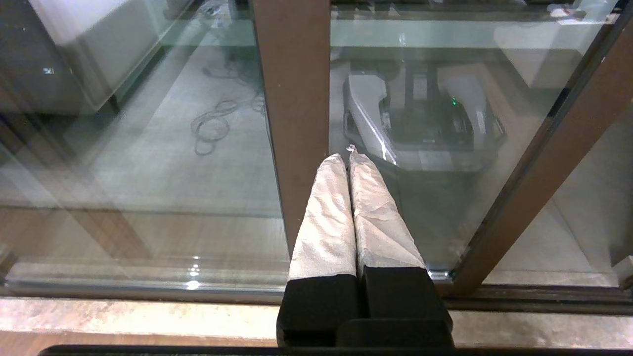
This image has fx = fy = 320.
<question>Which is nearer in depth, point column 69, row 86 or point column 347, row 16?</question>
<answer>Point column 347, row 16</answer>
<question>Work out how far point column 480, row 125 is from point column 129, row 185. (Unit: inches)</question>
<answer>About 27.1 inches</answer>
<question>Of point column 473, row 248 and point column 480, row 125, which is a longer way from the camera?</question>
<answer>Point column 473, row 248</answer>
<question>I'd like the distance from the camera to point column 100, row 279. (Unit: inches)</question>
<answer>About 43.1 inches</answer>
